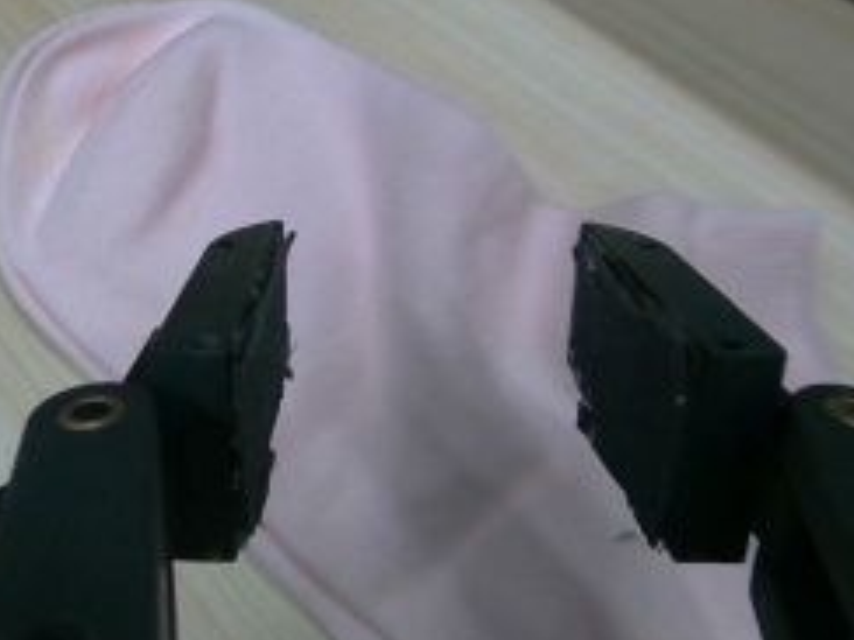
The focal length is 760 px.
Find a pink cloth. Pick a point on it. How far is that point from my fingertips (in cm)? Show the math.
Where the fingertips would meet: at (426, 281), depth: about 11.2 cm
Pink cloth: at (190, 124), depth: about 16.9 cm
Ahead = object depth - fingertip depth = 16.9 - 11.2 = 5.7 cm
Right of the fingertips: about -4.8 cm
Down from the fingertips: about -3.2 cm
Distance = sqrt(ahead^2 + right^2 + down^2) = sqrt(5.7^2 + (-4.8)^2 + (-3.2)^2) = 8.1 cm
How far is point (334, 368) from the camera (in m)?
0.14
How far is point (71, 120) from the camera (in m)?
0.17
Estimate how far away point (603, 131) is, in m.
0.16
